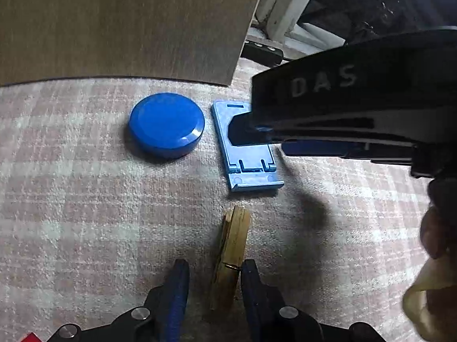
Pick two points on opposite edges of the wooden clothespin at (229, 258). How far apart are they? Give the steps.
Physical size ≈ 5.6 cm
Edge pixels: (219, 313), (239, 206)
Size in pixels = √((239 − 219)² + (313 − 206)²) = 109 px
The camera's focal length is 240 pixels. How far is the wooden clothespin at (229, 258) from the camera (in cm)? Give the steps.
Distance from the camera = focal length × physical size / size in pixels = 240 × 5.6 / 109 = 12.3 cm
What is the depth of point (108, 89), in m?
0.153
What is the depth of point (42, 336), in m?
0.087
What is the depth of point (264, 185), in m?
0.143
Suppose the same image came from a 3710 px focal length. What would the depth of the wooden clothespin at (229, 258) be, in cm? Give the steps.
Distance from the camera = focal length × physical size / size in pixels = 3710 × 5.6 / 109 = 190.6 cm
